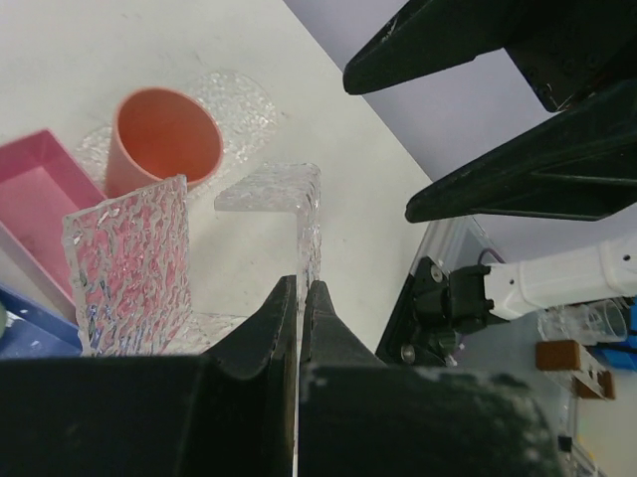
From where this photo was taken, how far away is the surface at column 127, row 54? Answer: I'd say 17.8 inches.
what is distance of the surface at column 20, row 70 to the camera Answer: 14.9 inches.
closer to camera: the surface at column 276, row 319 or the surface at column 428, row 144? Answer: The surface at column 276, row 319 is in front.
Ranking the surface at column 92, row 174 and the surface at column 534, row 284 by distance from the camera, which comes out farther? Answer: the surface at column 534, row 284
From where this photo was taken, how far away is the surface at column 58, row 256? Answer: That's 13.8 inches.
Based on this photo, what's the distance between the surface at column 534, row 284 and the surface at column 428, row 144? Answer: The distance is about 15.0 inches.
